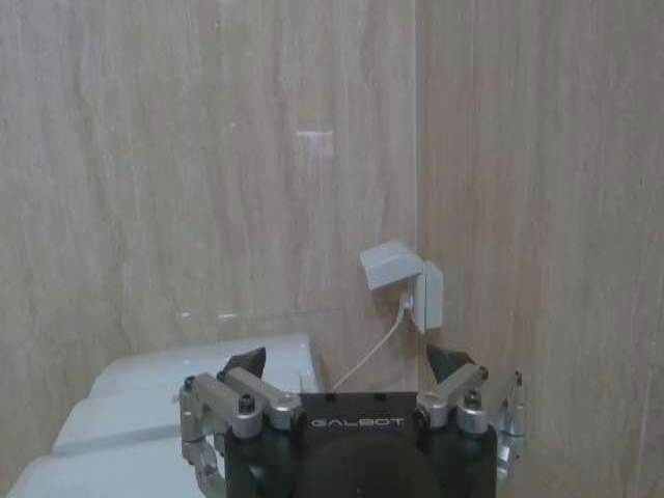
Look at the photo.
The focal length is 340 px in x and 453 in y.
Operator: Quick one: the point at (x=308, y=26) or the point at (x=551, y=413), which is farther out from the camera?
Robot: the point at (x=308, y=26)
Operator: Compute the norm of the vector from the point at (x=285, y=79) to the point at (x=3, y=307). Answer in cm.
Robot: 72.3 cm
Operator: Which is nearer in depth, the point at (x=581, y=306) or the point at (x=171, y=355)?
Robot: the point at (x=581, y=306)
Operator: How far are the point at (x=551, y=413) and the point at (x=308, y=26) from each other, in cm?
Robot: 67.5 cm
